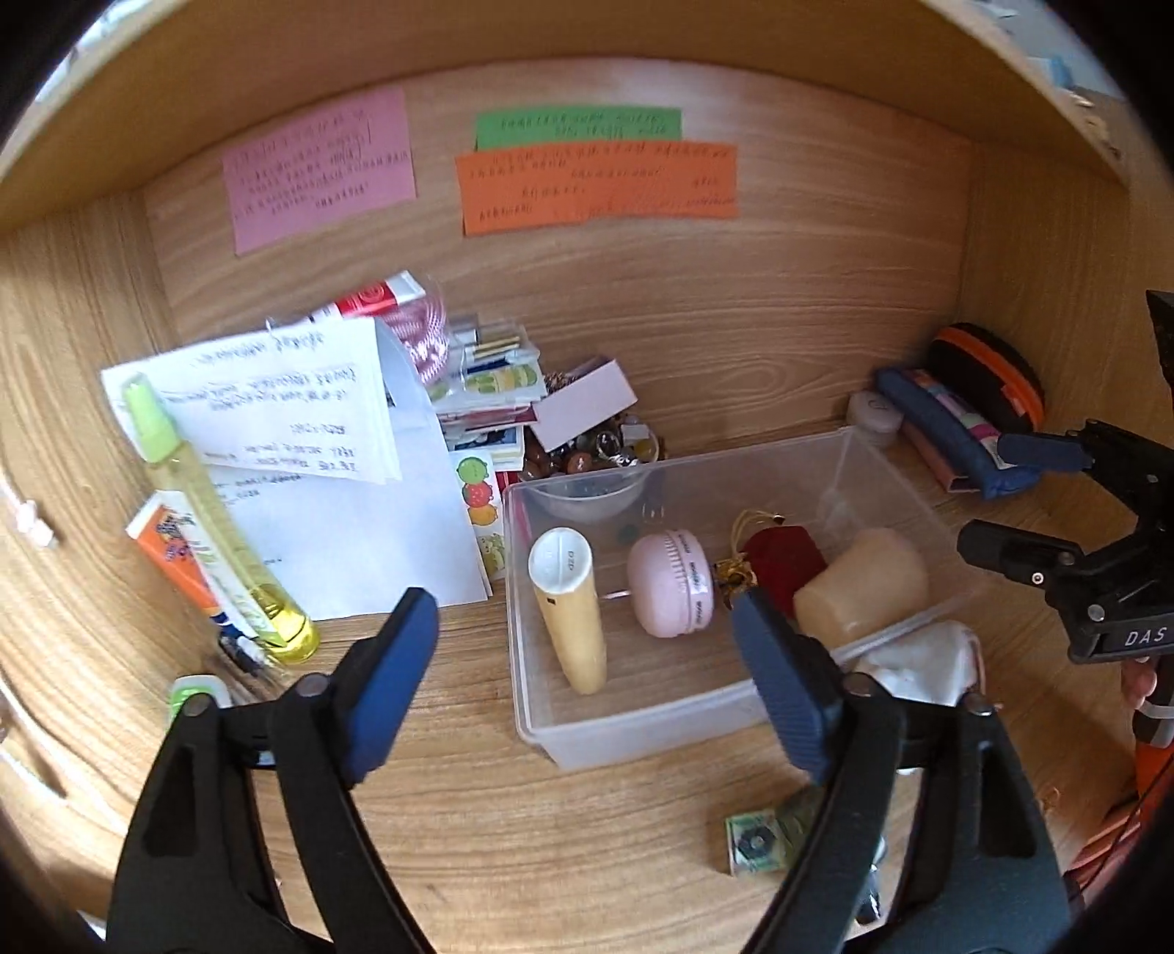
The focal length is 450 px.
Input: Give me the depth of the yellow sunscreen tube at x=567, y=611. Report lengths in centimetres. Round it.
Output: Approximately 18 cm.
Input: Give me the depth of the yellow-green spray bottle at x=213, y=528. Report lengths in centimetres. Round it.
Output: Approximately 19 cm.
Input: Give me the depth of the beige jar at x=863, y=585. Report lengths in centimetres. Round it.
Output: Approximately 21 cm.
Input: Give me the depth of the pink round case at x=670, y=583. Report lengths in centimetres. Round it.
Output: Approximately 23 cm.
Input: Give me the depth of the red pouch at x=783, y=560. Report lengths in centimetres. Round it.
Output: Approximately 28 cm.
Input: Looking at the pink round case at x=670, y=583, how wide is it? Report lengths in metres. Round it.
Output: The pink round case at x=670, y=583: about 0.04 m.
